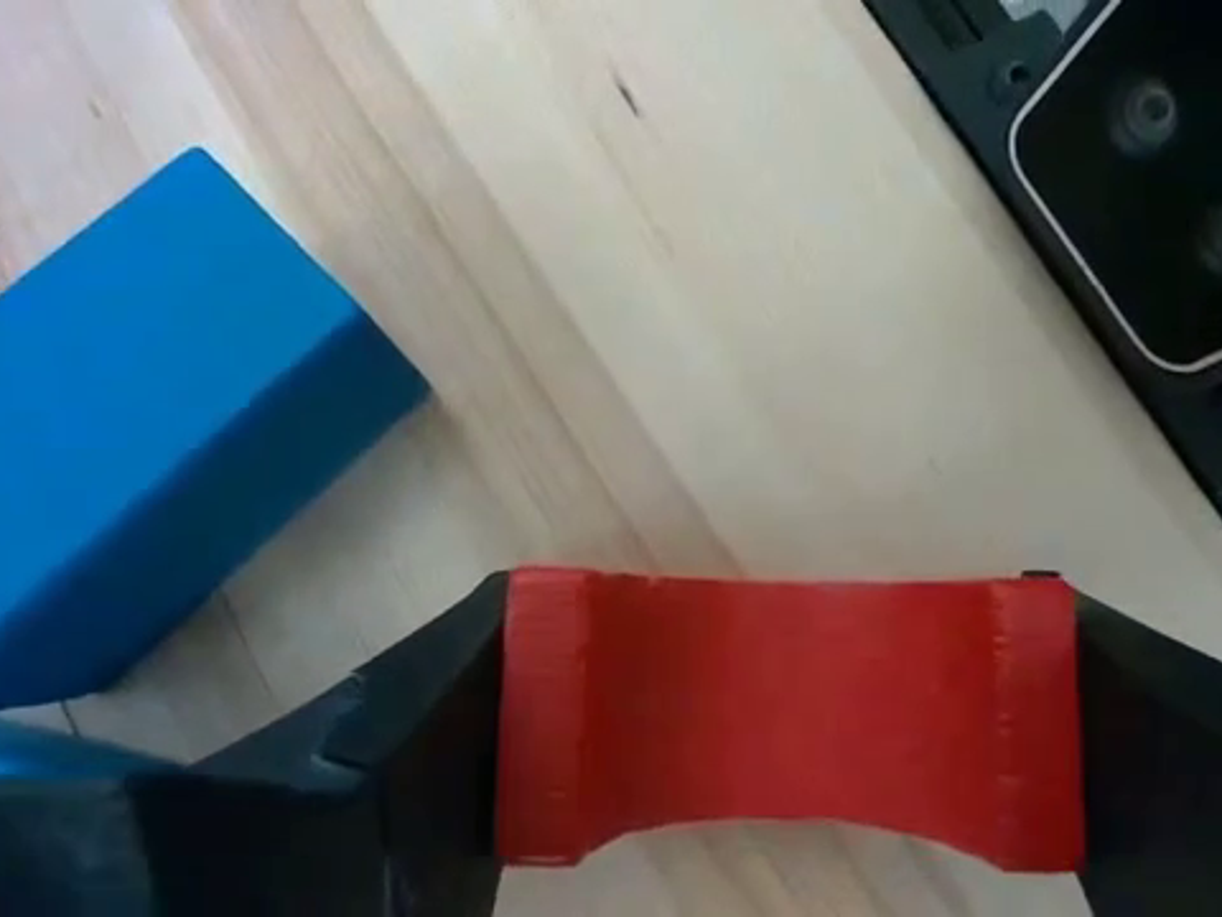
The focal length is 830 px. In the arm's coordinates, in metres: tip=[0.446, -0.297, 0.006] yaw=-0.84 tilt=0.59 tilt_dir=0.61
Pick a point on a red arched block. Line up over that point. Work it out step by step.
Red arched block: at (790, 714)
Spot straight below the gripper: (780, 610)
Gap right in the image ≈ -0.002 m
Gap up in the image ≈ -0.013 m
Image right, in the arm's axes = (cos(yaw), sin(yaw)) = (cos(-0.84), sin(-0.84)) = (0.667, -0.745)
Image up, in the arm's axes = (-sin(yaw), cos(yaw)) = (0.745, 0.667)
Move = gap right * image right + gap up * image up = -0.002 * (0.667, -0.745) + (-0.013) * (0.745, 0.667) = (-0.011, -0.007) m
Goal = tip + move = (0.446, -0.297) + (-0.011, -0.007) = (0.435, -0.304) m
Length of the move = sqrt((-0.011)^2 + (-0.007)^2) = 0.013 m
Lined up to begin with (within 0.02 m)? 0.013 < 0.02, so yes
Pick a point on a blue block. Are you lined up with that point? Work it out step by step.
Blue block: at (126, 436)
Spot straight below the gripper: (780, 610)
Gap right in the image ≈ -0.073 m
Gap up in the image ≈ 0.016 m
Image right, in the arm's axes = (cos(yaw), sin(yaw)) = (cos(-0.84), sin(-0.84)) = (0.667, -0.745)
Image up, in the arm's axes = (-sin(yaw), cos(yaw)) = (0.745, 0.667)
Move = gap right * image right + gap up * image up = -0.073 * (0.667, -0.745) + 0.016 * (0.745, 0.667) = (-0.037, 0.065) m
Goal = tip + move = (0.446, -0.297) + (-0.037, 0.065) = (0.409, -0.232) m
Length of the move = sqrt((-0.037)^2 + 0.065^2) = 0.075 m
Lined up (within 0.02 m)? 0.075 >= 0.02, so no
